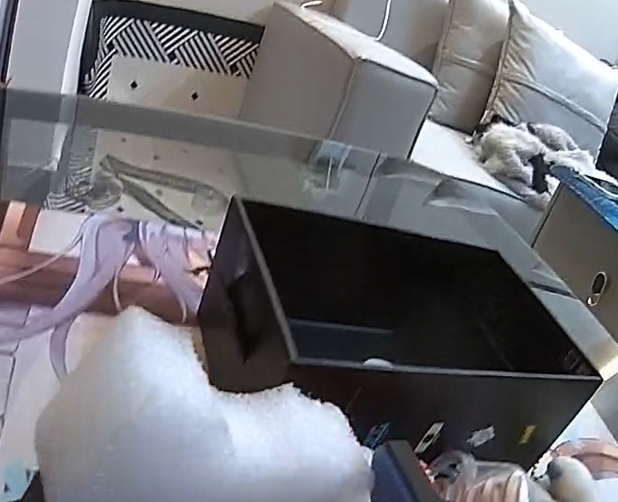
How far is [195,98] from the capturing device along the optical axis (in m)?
1.721

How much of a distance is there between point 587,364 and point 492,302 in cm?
8.4

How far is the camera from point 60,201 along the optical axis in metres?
0.365

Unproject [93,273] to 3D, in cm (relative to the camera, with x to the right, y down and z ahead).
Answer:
(-12.4, 1.2, 30.8)

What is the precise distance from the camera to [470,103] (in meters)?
1.586

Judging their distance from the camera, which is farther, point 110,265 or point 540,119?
point 540,119

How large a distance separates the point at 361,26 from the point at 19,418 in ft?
5.244

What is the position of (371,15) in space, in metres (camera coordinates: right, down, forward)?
(0.201, -0.706, 1.580)

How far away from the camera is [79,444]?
79mm

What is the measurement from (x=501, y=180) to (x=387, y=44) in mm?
615

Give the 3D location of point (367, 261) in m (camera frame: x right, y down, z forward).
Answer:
(0.034, 0.006, 0.321)

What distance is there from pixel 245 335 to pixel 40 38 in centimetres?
107.9

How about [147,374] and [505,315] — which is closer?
[147,374]

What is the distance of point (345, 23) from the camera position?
5.172 feet

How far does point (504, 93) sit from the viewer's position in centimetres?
148.0

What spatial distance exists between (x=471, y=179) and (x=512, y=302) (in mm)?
933

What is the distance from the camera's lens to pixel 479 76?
5.096 ft

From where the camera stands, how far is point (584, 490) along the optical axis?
25.3cm

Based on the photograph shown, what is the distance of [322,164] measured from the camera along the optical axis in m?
0.689

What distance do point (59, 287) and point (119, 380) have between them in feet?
0.756

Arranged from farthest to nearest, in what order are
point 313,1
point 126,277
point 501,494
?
point 313,1, point 126,277, point 501,494

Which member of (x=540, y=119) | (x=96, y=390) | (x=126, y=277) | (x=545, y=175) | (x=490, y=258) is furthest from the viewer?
(x=540, y=119)

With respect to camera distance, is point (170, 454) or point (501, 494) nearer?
point (170, 454)
